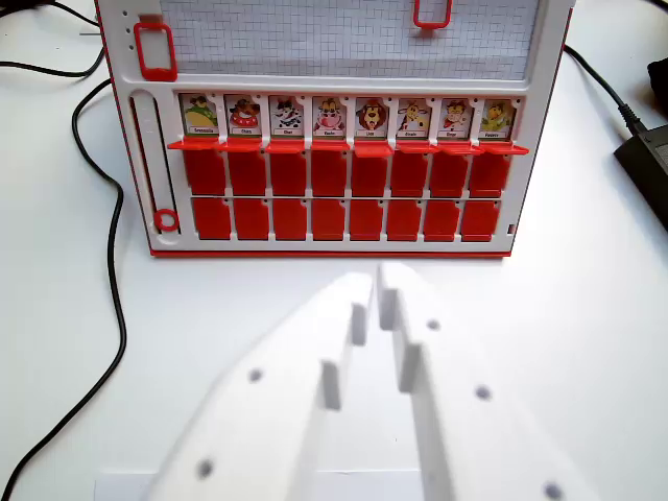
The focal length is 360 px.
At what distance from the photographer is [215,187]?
0.283 m

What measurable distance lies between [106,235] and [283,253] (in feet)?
0.514

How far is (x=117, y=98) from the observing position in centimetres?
25.5

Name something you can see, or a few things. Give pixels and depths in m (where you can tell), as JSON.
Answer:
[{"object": "black adapter", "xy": [649, 157], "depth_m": 0.341}, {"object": "red slider knob", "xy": [165, 220], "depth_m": 0.296}, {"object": "black cable", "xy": [113, 229]}]

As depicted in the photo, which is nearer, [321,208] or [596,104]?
[321,208]

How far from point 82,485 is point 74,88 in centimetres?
36.6

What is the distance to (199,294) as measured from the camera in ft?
0.998

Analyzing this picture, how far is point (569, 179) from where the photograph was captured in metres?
0.359

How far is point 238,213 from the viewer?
29.4 cm

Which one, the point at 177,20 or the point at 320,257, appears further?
the point at 320,257

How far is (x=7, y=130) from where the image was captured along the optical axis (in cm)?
35.6

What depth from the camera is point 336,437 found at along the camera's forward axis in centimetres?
27.3

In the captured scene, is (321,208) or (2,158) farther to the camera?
(2,158)

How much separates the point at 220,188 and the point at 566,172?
331 mm

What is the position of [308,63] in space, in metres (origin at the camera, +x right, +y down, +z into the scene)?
(-0.019, -0.121, 0.251)

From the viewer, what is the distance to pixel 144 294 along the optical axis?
0.993 feet

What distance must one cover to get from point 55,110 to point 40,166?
66 mm

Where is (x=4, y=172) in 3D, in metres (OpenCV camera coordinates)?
(-0.312, -0.061, 0.338)
